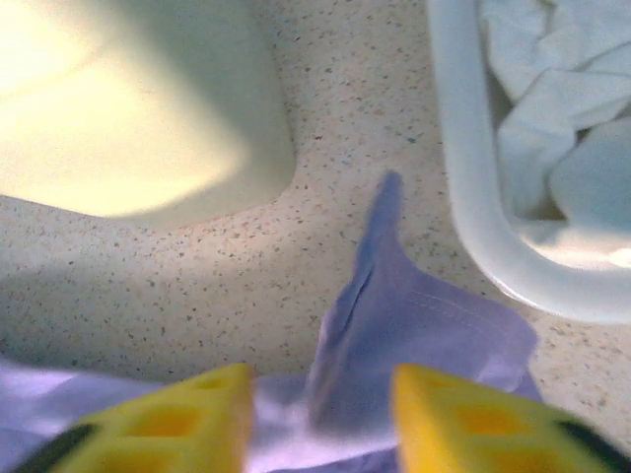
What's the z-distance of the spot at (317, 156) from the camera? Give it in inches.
I'd say 9.5 inches.
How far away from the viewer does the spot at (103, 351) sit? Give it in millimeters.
Roughly 257 millimeters.
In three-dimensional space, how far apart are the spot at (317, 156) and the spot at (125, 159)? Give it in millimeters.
Close to 124 millimeters.
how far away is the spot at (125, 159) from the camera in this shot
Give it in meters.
0.144 meters, roughly.
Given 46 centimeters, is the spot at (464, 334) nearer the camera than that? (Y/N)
Y
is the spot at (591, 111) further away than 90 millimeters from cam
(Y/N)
Y
